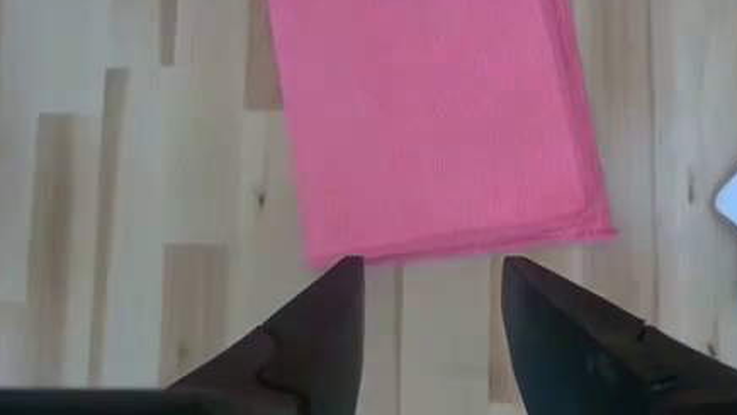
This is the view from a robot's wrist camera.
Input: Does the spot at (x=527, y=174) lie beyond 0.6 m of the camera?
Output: no
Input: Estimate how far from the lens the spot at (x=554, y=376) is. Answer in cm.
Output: The spot at (x=554, y=376) sits about 8 cm away.
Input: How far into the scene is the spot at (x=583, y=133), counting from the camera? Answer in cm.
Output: Close to 27 cm.
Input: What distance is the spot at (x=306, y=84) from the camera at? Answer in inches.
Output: About 12 in from the camera.
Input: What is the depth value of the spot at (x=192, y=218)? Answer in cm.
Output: I'd say 31 cm.
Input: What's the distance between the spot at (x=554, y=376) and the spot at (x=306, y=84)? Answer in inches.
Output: approx 9 in
